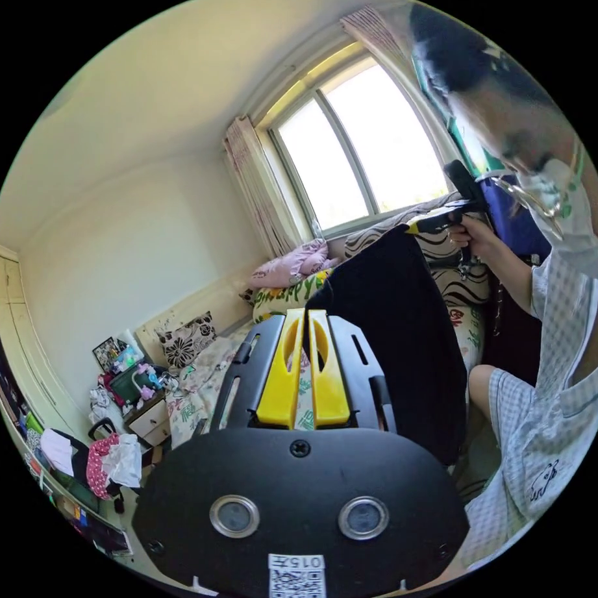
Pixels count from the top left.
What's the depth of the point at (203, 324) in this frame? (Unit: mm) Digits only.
1926

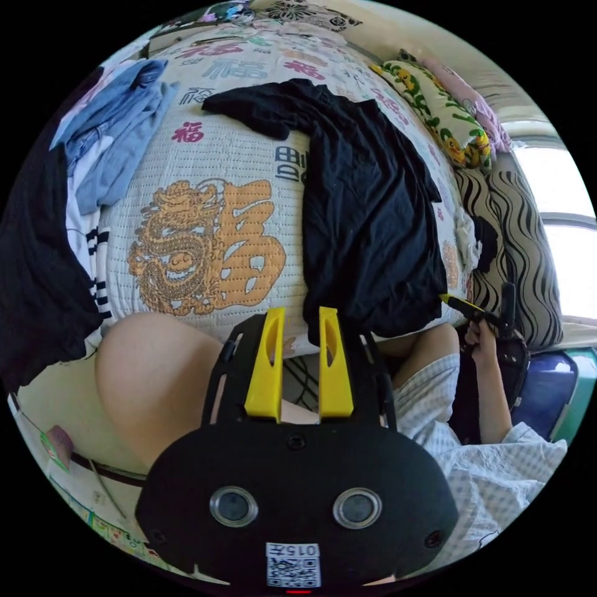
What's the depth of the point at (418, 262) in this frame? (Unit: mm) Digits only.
354

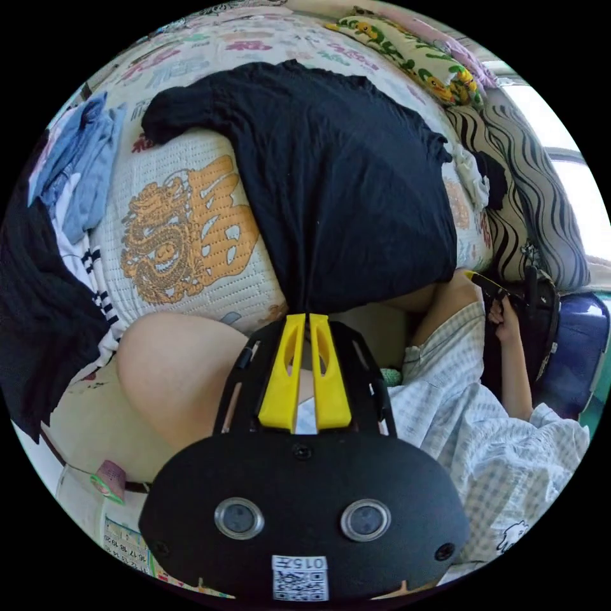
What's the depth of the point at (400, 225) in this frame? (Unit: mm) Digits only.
296

